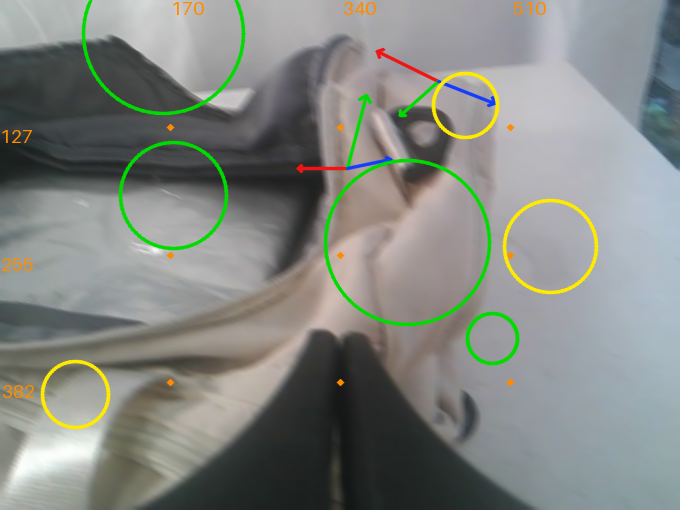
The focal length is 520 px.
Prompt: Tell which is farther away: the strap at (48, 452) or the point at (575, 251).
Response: The point at (575, 251) lies farther out.

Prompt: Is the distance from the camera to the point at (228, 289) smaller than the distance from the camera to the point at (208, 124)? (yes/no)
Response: Yes.

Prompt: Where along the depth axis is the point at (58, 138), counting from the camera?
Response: 362 mm, roughly.

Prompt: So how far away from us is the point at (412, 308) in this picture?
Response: I'd say 164 mm.

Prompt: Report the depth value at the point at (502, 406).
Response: Roughly 285 mm from the viewpoint.

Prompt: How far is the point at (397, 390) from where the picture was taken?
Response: It's 91 mm away.

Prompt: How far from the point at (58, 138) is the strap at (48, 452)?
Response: Around 269 mm.

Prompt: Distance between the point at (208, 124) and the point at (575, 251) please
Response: Best guess: 285 mm.

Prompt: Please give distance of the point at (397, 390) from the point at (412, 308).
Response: About 74 mm.

